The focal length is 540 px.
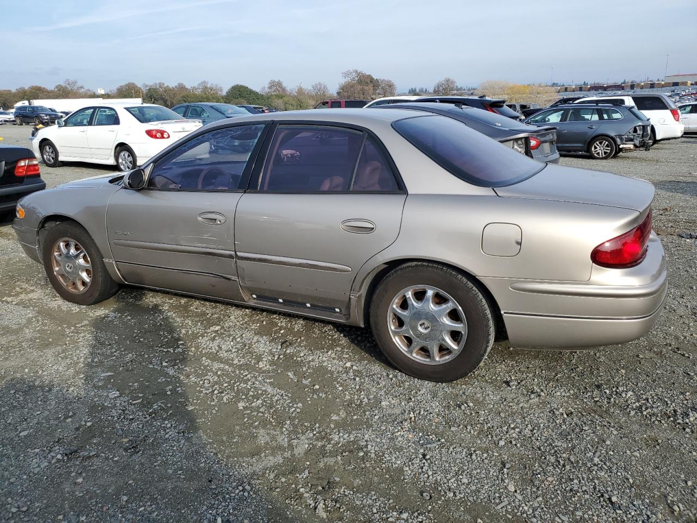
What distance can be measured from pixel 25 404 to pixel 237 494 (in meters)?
1.55

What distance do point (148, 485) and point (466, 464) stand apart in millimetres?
1468

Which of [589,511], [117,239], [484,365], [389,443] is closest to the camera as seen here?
[589,511]

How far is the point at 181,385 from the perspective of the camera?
327cm

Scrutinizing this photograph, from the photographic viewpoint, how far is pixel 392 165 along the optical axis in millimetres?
3260

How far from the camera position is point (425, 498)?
2.34 m

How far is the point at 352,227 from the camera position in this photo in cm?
324

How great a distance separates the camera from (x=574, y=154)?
15711 mm

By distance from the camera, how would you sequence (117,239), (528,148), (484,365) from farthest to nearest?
(528,148), (117,239), (484,365)

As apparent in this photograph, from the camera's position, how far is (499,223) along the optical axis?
287cm

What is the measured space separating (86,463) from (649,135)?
16.2 metres

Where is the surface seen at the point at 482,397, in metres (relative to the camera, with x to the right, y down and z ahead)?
(0.77, 0.78, 3.10)

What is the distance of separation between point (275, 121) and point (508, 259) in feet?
6.14

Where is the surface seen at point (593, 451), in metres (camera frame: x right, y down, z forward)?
(1.18, 0.92, 2.60)

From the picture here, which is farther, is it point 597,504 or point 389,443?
point 389,443

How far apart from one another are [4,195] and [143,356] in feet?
15.7

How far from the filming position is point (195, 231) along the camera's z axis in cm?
379

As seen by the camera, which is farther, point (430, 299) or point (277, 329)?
point (277, 329)

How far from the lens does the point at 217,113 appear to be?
55.9 ft

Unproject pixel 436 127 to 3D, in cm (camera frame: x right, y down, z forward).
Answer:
(61, -92, 370)

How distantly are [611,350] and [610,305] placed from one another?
96 centimetres

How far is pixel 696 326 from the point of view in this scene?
388 centimetres

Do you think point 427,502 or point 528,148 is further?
point 528,148
